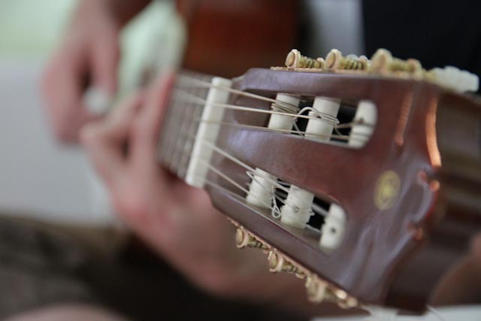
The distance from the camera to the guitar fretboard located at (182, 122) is 52.5 centimetres.
